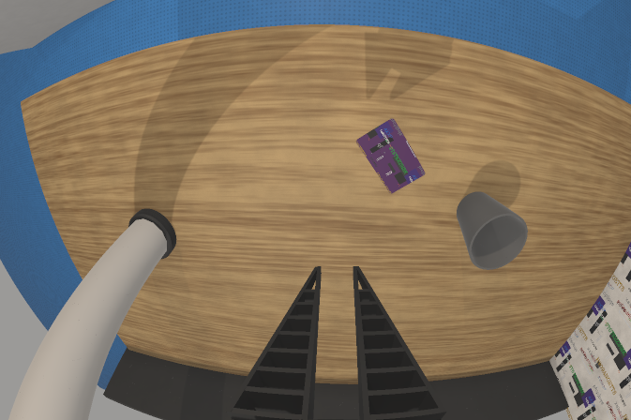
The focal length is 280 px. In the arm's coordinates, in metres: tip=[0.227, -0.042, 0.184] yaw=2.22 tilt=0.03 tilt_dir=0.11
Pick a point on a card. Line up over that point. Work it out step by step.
Card: pixel (391, 156)
Spot straight below the gripper: (339, 167)
Gap right in the image ≈ 0.064 m
Gap up in the image ≈ 0.017 m
Image right, in the arm's axes = (cos(yaw), sin(yaw)) = (cos(2.22), sin(2.22)) = (-0.605, 0.797)
Image up, in the arm's axes = (-sin(yaw), cos(yaw)) = (-0.797, -0.605)
Move = gap right × image right + gap up × image up = 0.064 × (-0.605, 0.797) + 0.017 × (-0.797, -0.605) = (-0.052, 0.041) m
Target = tip + move = (0.227, -0.042) + (-0.052, 0.041) = (0.175, -0.001) m
Distance to move = √((-0.052)² + 0.041²) = 0.066 m
Lined up before the move (within 0.02 m)? 0.066 ≥ 0.02, so no
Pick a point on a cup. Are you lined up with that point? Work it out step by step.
Cup: pixel (494, 234)
Spot straight below the gripper: (339, 167)
Gap right in the image ≈ 0.219 m
Gap up in the image ≈ -0.079 m
Image right, in the arm's axes = (cos(yaw), sin(yaw)) = (cos(2.22), sin(2.22)) = (-0.605, 0.797)
Image up, in the arm's axes = (-sin(yaw), cos(yaw)) = (-0.797, -0.605)
Move = gap right × image right + gap up × image up = 0.219 × (-0.605, 0.797) + (-0.079) × (-0.797, -0.605) = (-0.070, 0.222) m
Target = tip + move = (0.227, -0.042) + (-0.070, 0.222) = (0.157, 0.180) m
Distance to move = √((-0.070)² + 0.222²) = 0.233 m
Lined up (within 0.02 m)? 0.233 ≥ 0.02, so no
